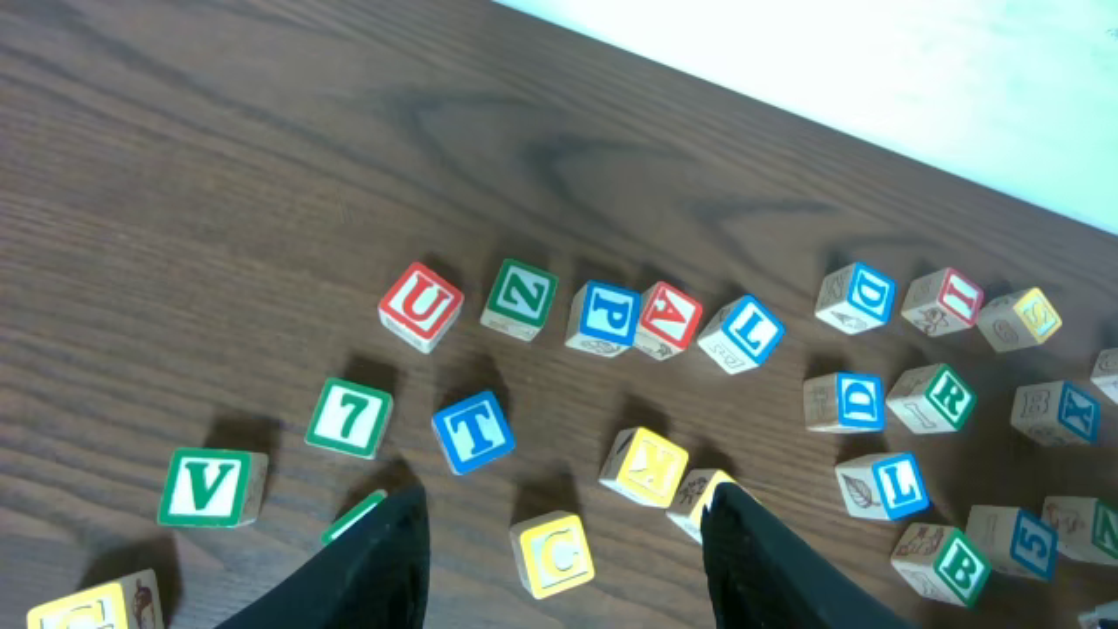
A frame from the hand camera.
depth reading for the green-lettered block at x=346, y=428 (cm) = 24.9
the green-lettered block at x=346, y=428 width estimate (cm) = 3.1
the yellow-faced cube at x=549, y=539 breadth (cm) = 3.2
